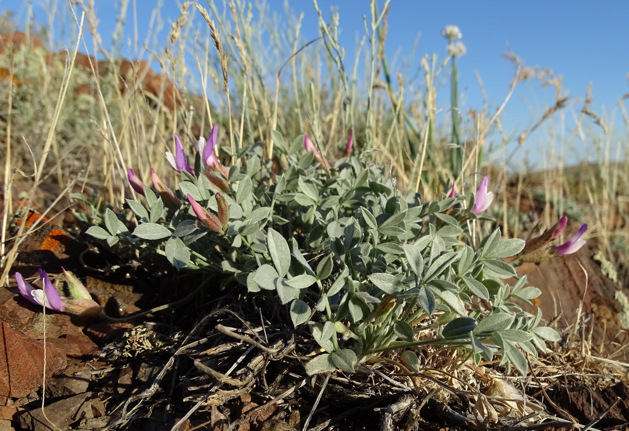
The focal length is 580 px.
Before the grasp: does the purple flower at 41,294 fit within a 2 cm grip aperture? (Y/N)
Y.

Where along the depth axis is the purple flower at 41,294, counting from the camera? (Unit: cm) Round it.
20 cm.

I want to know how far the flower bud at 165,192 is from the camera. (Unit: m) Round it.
0.21 m.

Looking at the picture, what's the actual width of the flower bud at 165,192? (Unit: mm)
5 mm.

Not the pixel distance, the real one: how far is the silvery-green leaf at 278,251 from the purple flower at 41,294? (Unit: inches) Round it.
4 in.

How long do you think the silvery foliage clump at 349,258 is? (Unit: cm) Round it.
15 cm.

